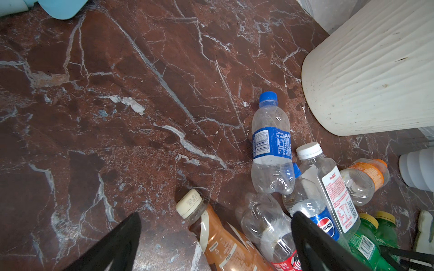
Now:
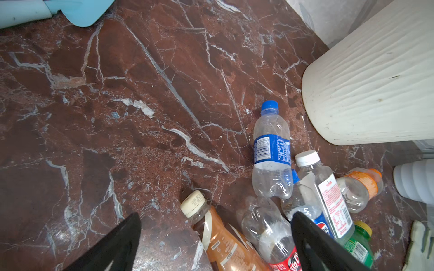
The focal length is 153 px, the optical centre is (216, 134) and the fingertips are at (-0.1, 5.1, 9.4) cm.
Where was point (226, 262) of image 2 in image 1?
[225, 264]
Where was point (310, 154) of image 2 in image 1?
[312, 146]
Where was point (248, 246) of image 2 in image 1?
[248, 246]
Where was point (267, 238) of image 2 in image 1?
[268, 236]
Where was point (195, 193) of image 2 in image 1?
[191, 192]
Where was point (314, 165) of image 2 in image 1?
[317, 157]
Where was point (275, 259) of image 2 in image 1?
[278, 258]
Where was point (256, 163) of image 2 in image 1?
[255, 158]
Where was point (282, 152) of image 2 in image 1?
[282, 146]
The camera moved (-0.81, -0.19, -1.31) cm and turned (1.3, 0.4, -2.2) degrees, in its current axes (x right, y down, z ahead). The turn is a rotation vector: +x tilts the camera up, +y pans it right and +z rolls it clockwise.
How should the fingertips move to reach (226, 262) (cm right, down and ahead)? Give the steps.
In image 1: (225, 264)
Lens distortion: small
Without the rotation = (225, 264) rotated by (-1.3, -0.4, 2.2) degrees = (219, 270)
Shift in y = 270 − 262 = 8 px, too small to triangulate
Depth by eye ≈ 17.9 cm
Right of the camera ≈ 1.2 cm
Down from the camera ≈ 14.1 cm
From the fingertips = (right, down, depth) − fingertips = (1.2, 14.1, 17.9) − (-0.1, 5.1, 9.4) = (1.3, 9.0, 8.5) cm
Would closing now pinch that exact spot? no
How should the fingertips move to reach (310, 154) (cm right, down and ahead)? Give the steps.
In image 1: (312, 146)
Lens distortion: small
Without the rotation = (312, 146) rotated by (-1.3, -0.4, 2.2) degrees = (310, 153)
Shift in y = 153 − 154 = -1 px, too small to triangulate
Depth by eye ≈ 28.5 cm
Right of the camera ≈ 17.6 cm
Down from the camera ≈ 3.4 cm
From the fingertips = (right, down, depth) − fingertips = (17.6, 3.4, 28.5) − (-0.1, 5.1, 9.4) = (17.7, -1.7, 19.1) cm
Would closing now pinch that exact spot? no
